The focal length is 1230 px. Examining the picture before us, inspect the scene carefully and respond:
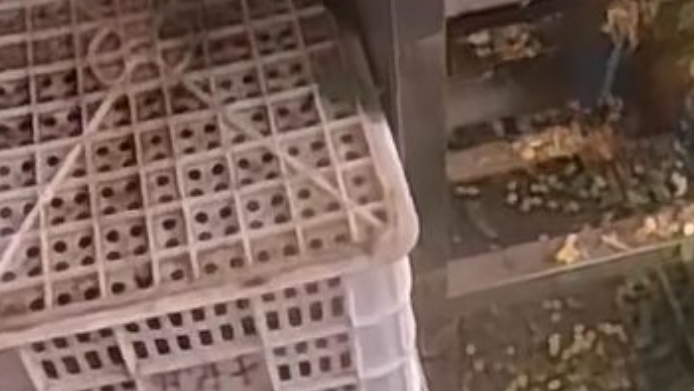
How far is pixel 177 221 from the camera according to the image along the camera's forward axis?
0.89 meters

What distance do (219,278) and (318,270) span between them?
6.9cm

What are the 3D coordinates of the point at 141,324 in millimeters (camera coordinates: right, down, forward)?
(-143, 90, 853)

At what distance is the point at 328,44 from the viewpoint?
982 millimetres

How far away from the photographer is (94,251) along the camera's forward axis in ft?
2.86

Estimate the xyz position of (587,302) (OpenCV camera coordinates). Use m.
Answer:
(0.314, 0.140, 1.613)

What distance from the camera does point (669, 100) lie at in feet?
3.72

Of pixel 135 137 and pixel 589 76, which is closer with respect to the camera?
pixel 135 137

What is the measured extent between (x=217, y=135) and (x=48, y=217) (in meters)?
0.14

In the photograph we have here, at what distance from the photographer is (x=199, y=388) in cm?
93.6

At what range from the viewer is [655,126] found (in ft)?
3.93

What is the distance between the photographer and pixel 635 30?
1.18 m

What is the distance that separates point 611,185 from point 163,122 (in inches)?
36.62

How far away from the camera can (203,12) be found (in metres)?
1.01

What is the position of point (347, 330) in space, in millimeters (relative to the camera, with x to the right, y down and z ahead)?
(1, 101, 919)

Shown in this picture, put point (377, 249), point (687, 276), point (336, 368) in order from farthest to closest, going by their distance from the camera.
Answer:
point (687, 276), point (336, 368), point (377, 249)

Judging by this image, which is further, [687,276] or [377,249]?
[687,276]

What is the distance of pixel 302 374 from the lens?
0.94 metres

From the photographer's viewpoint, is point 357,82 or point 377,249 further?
point 357,82

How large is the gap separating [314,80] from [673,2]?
38.1 centimetres

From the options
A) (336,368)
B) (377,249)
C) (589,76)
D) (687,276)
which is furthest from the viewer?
(687,276)

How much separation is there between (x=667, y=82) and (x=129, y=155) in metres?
0.50

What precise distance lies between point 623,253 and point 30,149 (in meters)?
0.56
